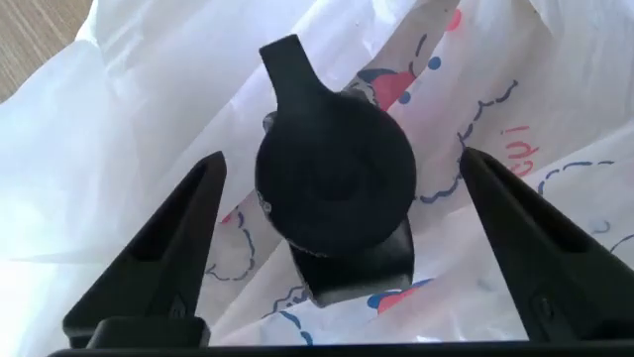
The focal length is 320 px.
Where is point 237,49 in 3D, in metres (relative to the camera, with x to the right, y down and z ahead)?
(-0.044, -0.071, 0.180)

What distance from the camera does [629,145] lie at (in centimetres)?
17.2

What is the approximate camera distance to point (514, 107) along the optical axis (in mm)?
164

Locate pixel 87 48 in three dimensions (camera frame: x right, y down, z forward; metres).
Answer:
(-0.114, -0.064, 0.160)

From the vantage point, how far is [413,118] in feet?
0.567

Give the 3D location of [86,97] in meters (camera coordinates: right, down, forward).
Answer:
(-0.114, -0.039, 0.160)

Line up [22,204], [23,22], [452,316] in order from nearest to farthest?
1. [22,204]
2. [452,316]
3. [23,22]

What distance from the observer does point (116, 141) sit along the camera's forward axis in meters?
0.169

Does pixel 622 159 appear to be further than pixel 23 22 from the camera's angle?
No

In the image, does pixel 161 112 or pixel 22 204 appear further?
pixel 161 112

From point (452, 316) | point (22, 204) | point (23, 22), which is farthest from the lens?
point (23, 22)

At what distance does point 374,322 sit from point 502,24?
0.543 ft

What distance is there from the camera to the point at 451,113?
0.170 metres

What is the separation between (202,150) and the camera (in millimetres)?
183

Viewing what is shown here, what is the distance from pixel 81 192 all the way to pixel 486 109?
0.679 feet

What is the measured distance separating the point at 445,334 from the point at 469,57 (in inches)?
5.72

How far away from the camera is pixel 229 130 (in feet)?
0.596

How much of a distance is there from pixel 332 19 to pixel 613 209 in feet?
0.599

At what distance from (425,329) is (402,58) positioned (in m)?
0.147

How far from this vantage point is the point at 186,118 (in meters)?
0.182

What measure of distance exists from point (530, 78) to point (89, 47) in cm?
22.1

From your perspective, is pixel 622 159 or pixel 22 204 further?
pixel 622 159

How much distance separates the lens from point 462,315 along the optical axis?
17.1 centimetres
